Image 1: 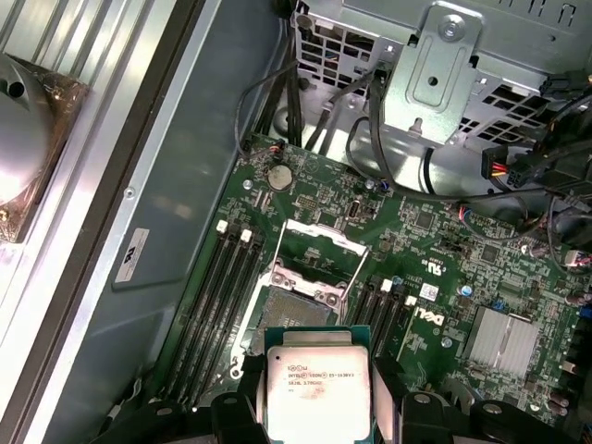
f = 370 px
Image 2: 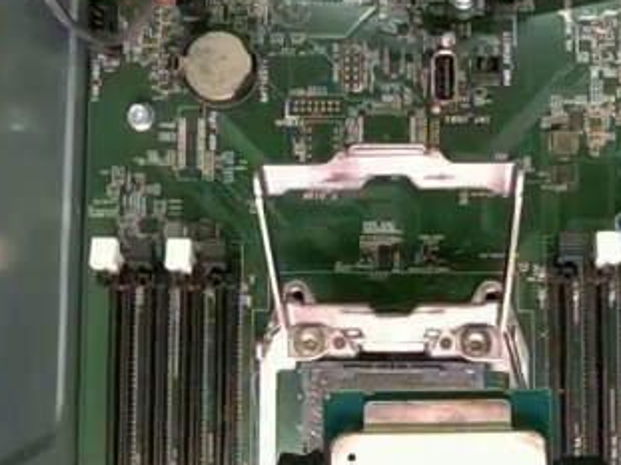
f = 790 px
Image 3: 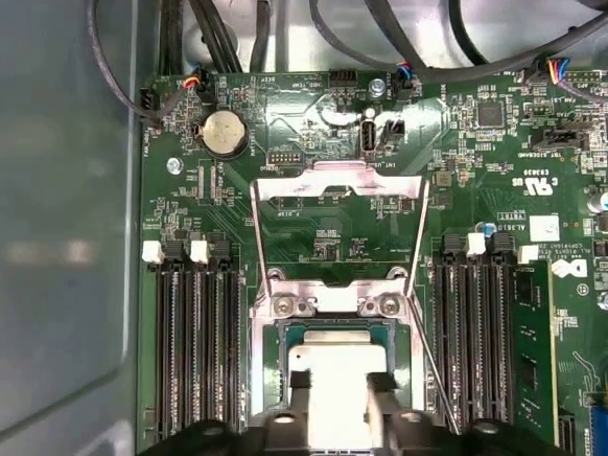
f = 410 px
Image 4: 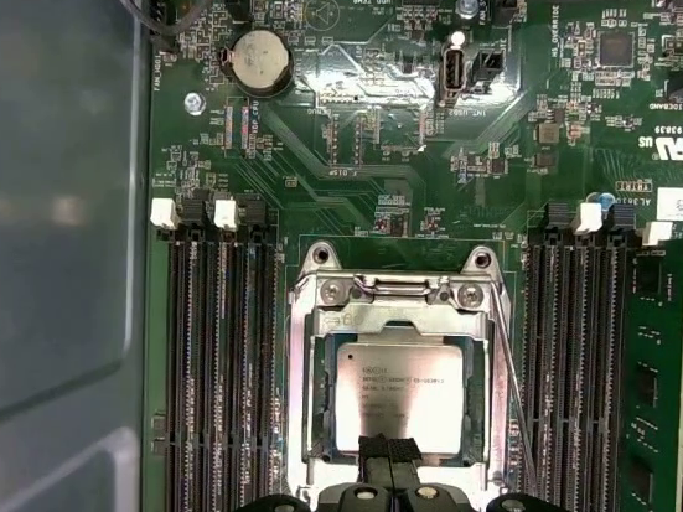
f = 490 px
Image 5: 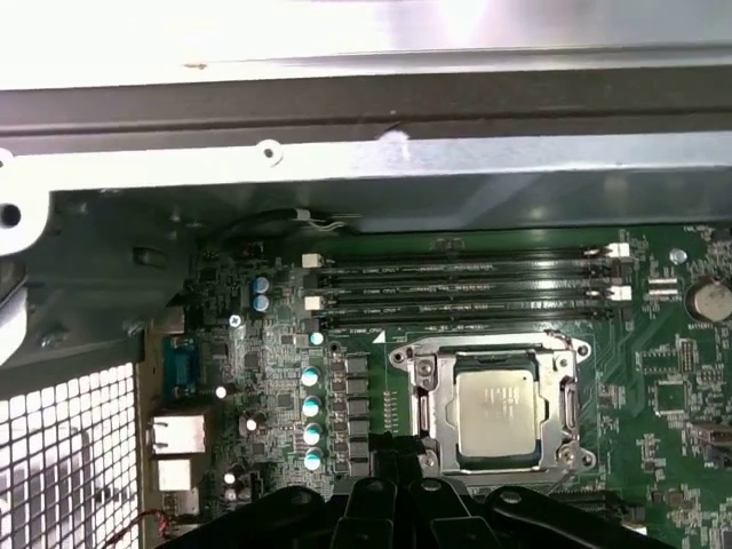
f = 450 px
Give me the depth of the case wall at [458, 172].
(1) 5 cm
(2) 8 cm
2
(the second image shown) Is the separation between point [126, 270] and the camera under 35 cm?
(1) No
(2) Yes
2
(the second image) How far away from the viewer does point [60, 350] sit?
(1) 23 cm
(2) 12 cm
1
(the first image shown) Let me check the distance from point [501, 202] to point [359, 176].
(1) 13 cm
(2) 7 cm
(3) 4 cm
1
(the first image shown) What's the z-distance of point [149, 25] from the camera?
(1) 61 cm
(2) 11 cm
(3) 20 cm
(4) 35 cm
4
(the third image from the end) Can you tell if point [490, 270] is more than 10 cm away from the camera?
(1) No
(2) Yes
2
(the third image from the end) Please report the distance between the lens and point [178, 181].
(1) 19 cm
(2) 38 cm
1
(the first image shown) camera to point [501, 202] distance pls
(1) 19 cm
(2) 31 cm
2
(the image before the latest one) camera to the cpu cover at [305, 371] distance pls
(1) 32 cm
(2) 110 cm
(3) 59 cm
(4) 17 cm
4
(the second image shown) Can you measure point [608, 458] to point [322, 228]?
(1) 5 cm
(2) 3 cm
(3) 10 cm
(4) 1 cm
3
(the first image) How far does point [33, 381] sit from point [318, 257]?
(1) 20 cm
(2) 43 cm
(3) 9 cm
1
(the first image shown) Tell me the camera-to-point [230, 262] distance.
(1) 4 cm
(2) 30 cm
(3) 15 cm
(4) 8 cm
2
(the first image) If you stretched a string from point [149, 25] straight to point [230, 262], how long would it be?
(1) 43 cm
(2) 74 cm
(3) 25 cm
3
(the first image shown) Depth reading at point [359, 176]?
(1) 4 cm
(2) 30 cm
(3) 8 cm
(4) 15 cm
2
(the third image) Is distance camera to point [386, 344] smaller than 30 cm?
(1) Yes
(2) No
1
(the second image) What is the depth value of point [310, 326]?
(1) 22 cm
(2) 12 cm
1
